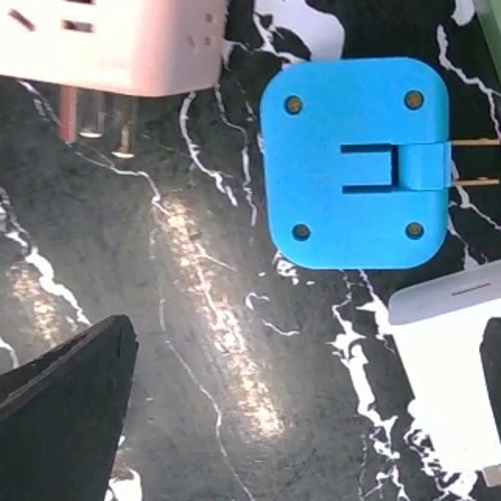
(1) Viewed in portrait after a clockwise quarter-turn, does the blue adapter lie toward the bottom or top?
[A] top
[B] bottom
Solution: B
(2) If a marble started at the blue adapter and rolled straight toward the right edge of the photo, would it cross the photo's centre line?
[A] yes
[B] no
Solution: B
